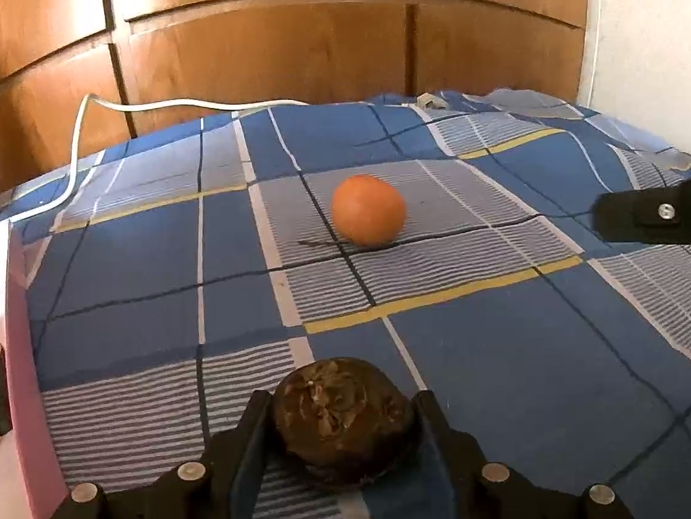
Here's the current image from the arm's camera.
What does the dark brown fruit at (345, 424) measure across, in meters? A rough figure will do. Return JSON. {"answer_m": 0.04}
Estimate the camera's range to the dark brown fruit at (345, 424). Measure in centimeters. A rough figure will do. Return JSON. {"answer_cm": 10}
